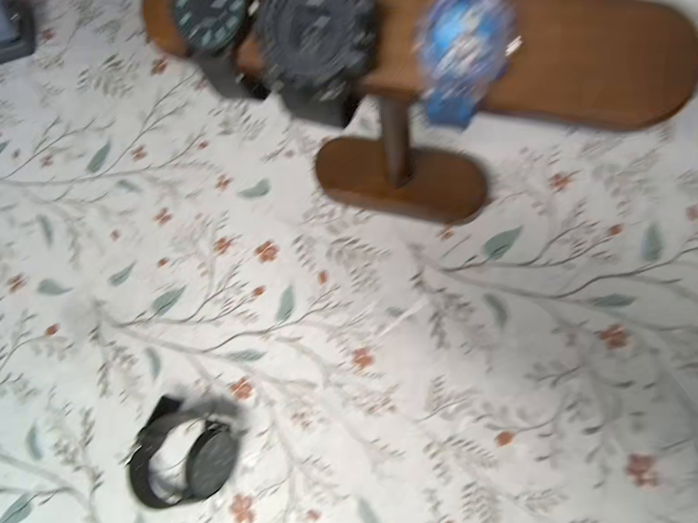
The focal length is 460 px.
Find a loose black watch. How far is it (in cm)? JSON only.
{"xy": [187, 459], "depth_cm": 28.4}
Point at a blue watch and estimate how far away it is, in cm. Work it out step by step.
Position in the image: (466, 38)
Edges: (420, 27), (506, 65)
Size in the image = √((506 − 420)² + (65 − 27)²) = 94 px
Actual size ≈ 3.8 cm
Distance = focal length × actual size ÷ size in the image = 460 × 3.8 ÷ 94 = 18.6 cm
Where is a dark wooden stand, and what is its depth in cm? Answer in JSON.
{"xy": [596, 67], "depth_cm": 18.6}
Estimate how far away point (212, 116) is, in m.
0.390
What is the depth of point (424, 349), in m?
0.319
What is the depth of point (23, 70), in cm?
43.2
